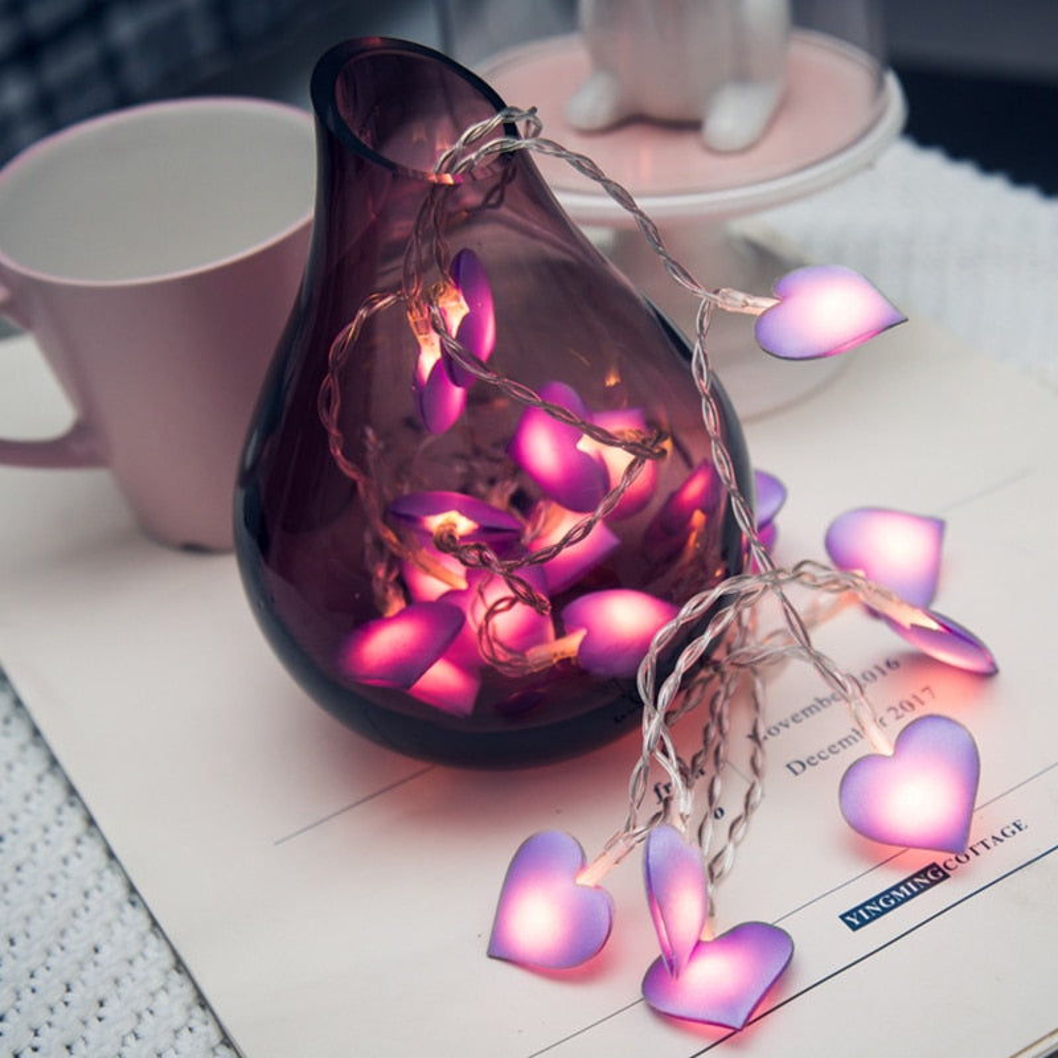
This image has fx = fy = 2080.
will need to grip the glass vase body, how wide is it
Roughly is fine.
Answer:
12 centimeters
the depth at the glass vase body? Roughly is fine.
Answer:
54 centimeters
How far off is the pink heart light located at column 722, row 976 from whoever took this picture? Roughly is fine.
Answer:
48 centimeters
